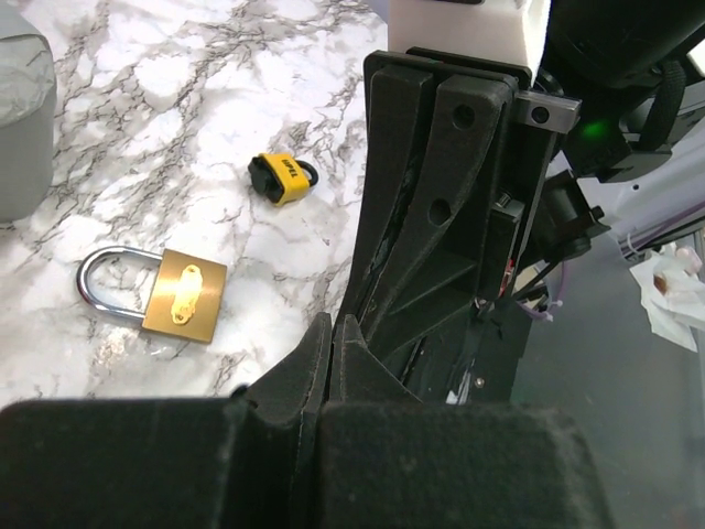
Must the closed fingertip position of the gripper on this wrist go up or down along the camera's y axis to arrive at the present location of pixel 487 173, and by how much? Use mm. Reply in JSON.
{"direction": "up", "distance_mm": 54}

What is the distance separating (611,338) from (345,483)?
71.7 cm

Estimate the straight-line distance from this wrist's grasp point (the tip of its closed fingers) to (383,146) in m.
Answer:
0.068

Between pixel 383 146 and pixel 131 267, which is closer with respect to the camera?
pixel 383 146

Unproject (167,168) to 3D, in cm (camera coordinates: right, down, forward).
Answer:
(-16.6, -9.0, 37.9)

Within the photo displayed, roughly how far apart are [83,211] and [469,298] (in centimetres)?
29.7

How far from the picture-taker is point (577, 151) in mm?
250

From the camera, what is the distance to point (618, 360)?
0.619 metres

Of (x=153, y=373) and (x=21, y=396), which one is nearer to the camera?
(x=21, y=396)

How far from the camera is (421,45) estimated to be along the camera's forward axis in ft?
0.524

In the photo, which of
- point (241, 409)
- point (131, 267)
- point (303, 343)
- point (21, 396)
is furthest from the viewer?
point (131, 267)

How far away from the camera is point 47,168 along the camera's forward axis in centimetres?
29.9

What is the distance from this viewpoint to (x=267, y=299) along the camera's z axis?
1.242 feet

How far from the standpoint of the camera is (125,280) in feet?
1.062

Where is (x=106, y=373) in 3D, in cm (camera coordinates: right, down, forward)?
(-17.1, 7.1, 29.3)

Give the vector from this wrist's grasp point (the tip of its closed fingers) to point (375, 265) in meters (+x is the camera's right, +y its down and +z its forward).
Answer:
(0.014, -0.021, 0.018)

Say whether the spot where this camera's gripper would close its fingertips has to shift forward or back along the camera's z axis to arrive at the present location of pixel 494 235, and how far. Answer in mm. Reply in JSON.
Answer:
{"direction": "forward", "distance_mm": 29}

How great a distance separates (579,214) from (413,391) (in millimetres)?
244

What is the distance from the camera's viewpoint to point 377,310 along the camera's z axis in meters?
0.163

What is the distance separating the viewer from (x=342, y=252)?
44.2 cm

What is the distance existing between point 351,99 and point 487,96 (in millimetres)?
450

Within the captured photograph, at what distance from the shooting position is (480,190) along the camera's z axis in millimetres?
163

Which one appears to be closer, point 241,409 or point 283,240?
point 241,409

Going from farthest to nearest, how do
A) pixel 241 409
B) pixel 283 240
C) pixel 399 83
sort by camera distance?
pixel 283 240 → pixel 399 83 → pixel 241 409

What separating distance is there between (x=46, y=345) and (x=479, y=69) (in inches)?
12.02

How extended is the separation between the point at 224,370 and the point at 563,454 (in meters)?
0.332

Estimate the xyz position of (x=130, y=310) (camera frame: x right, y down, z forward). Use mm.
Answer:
(-166, 30, 317)
